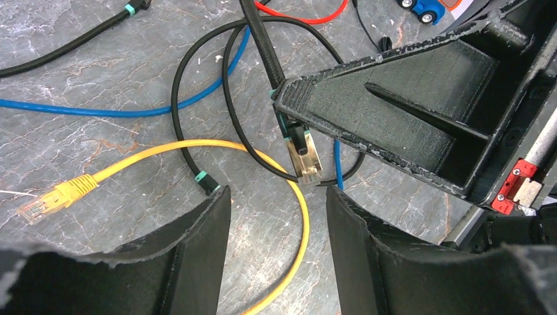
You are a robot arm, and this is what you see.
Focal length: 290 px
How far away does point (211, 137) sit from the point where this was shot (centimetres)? About 29.3 cm
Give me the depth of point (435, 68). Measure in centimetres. About 11.3 cm
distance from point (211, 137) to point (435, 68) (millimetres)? About 225 mm
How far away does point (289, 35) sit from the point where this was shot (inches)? About 14.5 in
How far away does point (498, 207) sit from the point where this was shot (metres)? About 0.099 m
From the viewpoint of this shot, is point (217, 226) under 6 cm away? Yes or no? No
